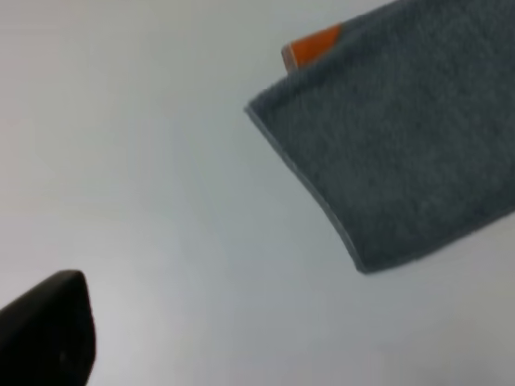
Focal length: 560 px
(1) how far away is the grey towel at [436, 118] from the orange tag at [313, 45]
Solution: roughly 3.7 in
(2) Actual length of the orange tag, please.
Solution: roughly 1.6 in
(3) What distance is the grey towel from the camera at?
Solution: roughly 14.2 in
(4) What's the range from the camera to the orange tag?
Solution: roughly 14.8 in
